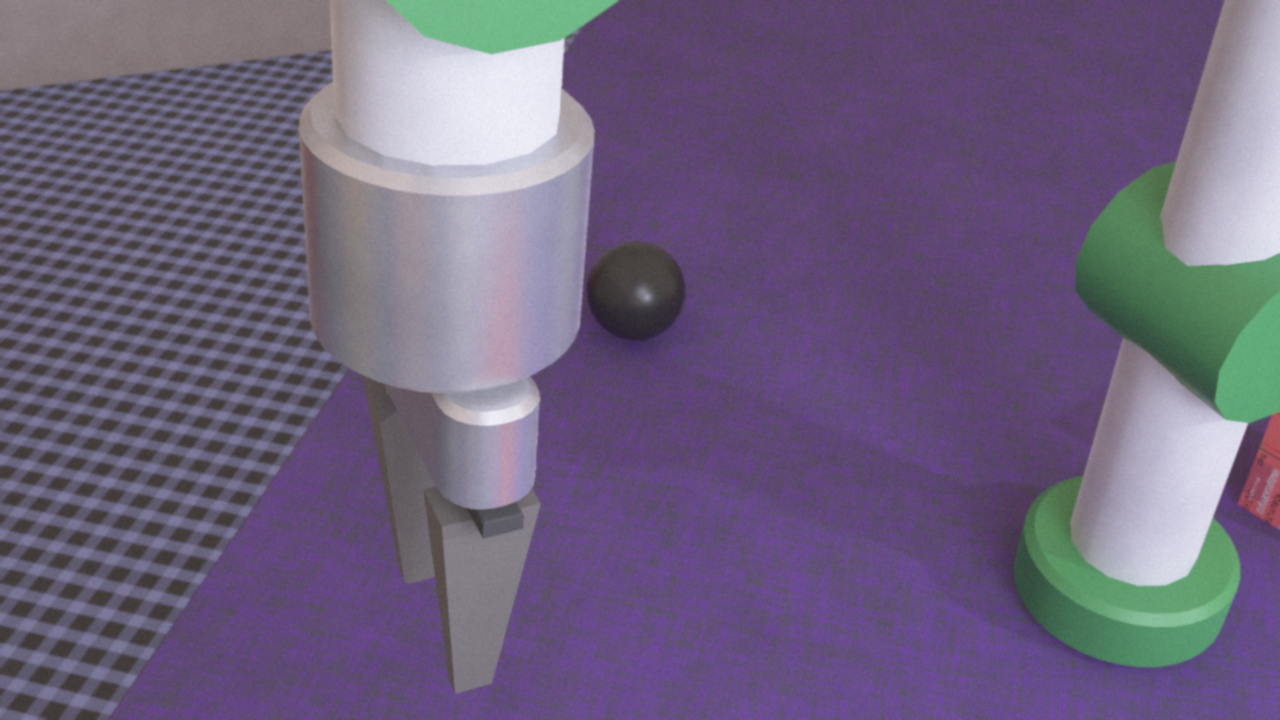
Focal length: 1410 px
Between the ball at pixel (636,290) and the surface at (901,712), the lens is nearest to the surface at (901,712).
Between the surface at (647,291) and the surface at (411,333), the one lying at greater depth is the surface at (647,291).
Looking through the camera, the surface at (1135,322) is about 552 mm away.
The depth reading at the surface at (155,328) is 2039 mm.
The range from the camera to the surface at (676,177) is 955 mm.
